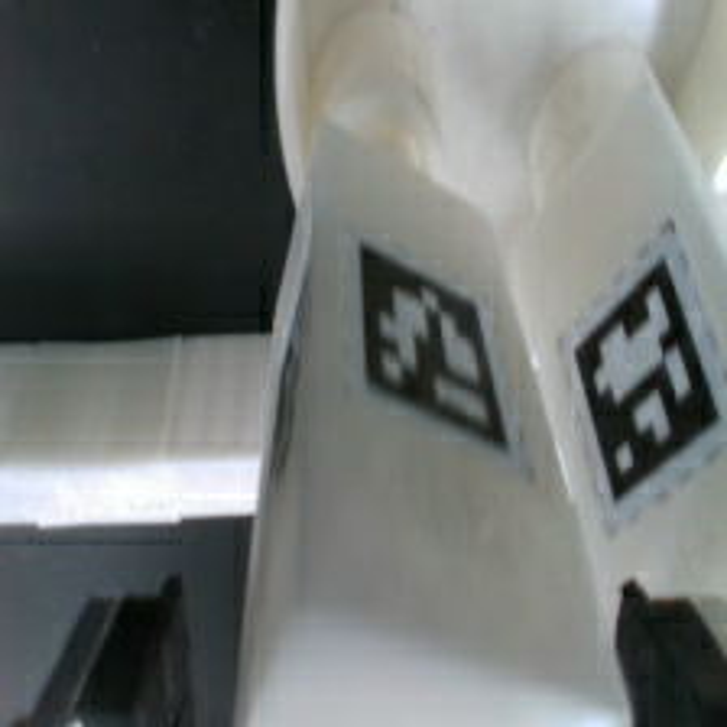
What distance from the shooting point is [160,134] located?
146 millimetres

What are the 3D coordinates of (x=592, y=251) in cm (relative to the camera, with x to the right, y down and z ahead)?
(4.7, -1.3, 10.8)

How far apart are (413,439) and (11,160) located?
0.14 metres

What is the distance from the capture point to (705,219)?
0.09 metres

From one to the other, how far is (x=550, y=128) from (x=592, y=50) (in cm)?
1.4

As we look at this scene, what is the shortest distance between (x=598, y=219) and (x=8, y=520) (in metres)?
0.19

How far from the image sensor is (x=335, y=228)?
7.6 cm

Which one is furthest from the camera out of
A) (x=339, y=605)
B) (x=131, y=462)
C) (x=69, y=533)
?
(x=69, y=533)

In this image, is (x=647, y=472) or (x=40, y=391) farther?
(x=40, y=391)

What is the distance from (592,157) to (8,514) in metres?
0.19

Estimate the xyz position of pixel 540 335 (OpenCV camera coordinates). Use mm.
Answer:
(38, -3, 115)

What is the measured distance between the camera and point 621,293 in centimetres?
10.2

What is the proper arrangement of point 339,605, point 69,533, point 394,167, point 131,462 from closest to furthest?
point 339,605 < point 394,167 < point 131,462 < point 69,533

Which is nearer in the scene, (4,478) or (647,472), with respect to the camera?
(647,472)

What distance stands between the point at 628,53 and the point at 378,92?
6.5 cm

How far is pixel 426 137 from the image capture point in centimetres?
10.9

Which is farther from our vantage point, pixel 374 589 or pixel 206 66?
pixel 206 66

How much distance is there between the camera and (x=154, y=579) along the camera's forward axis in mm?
263

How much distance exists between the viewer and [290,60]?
10.3 centimetres

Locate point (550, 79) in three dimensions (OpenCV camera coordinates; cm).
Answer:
(4.6, -4.0, 13.0)

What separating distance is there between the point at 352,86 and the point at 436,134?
1.9 cm

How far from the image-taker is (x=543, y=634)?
0.05m

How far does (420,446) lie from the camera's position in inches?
2.39
